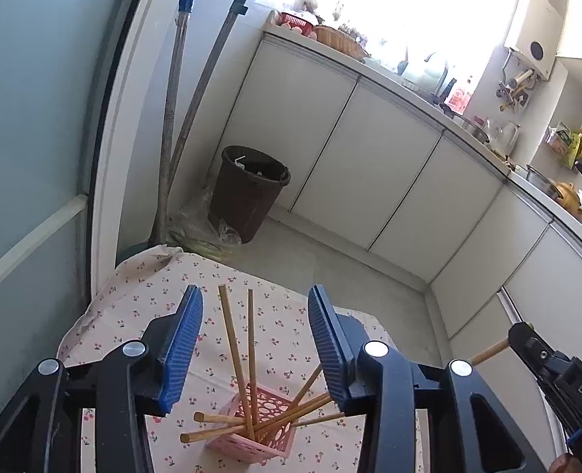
**Depth of the point at [208, 178] from the viewer? (in mm) Tell me briefly.**
Approximately 1195 millimetres.

**Compute the depth of the point at [396, 216] in camera coordinates. (in mm) Tell me briefly.**
Maybe 1230 millimetres.

**is the point at [10, 162] behind the point at [38, 232] depth-wise**
no

**From the camera, how far is the point at [183, 156]? (in mm) Tell me briefly.**
The camera is 850 millimetres from the point at [183, 156].

**checking depth order, the point at [196, 189] or the point at [73, 101] nearer the camera? Tell me briefly.**
Pretty sure it's the point at [73, 101].

